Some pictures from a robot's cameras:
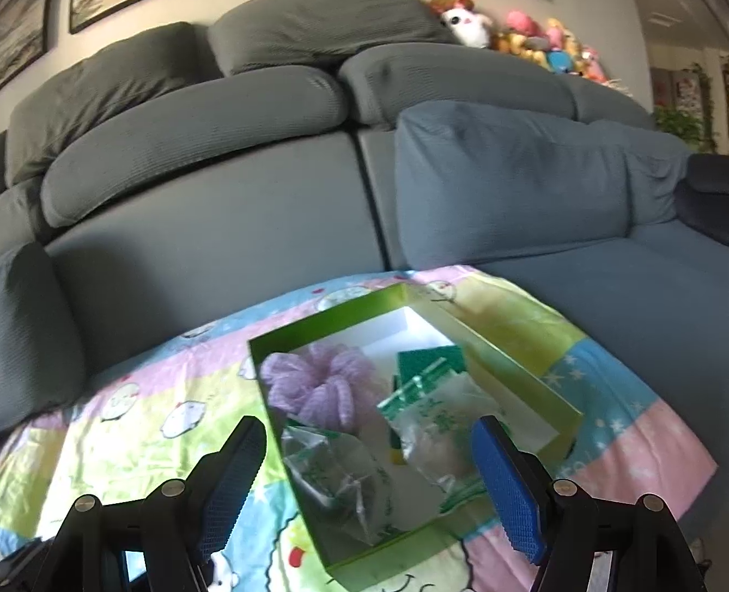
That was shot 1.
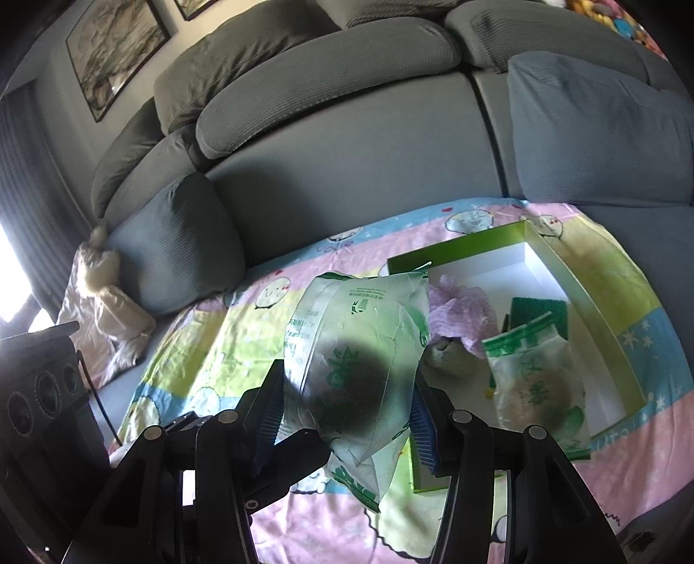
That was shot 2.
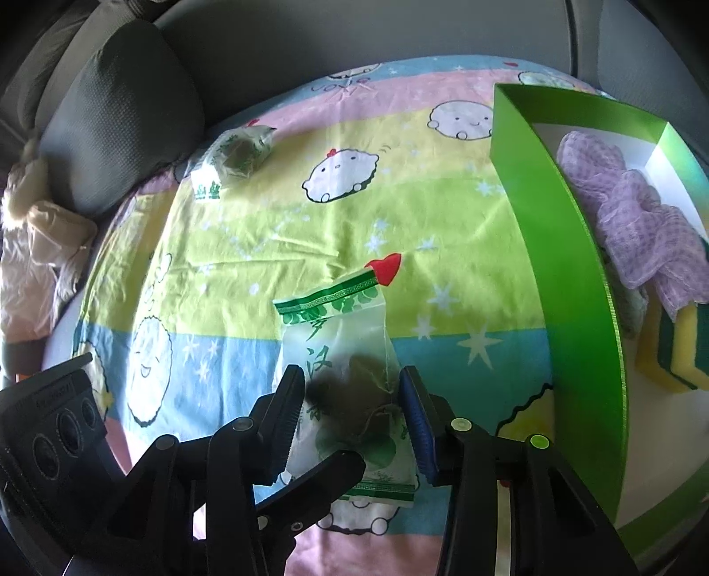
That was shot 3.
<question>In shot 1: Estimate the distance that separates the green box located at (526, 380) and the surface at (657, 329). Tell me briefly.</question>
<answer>My estimate is 0.334m.</answer>
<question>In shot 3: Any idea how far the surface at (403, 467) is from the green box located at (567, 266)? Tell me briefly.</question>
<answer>Close to 0.121m.</answer>
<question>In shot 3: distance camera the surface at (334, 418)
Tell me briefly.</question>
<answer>It's about 0.113m away.</answer>
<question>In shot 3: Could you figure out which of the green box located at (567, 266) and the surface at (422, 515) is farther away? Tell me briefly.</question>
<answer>The surface at (422, 515) is the more distant one.</answer>
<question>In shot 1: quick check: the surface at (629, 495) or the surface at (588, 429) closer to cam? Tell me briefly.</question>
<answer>That's the surface at (629, 495).</answer>
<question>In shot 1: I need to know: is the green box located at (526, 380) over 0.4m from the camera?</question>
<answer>No</answer>
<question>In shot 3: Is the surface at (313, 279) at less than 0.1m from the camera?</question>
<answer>No</answer>
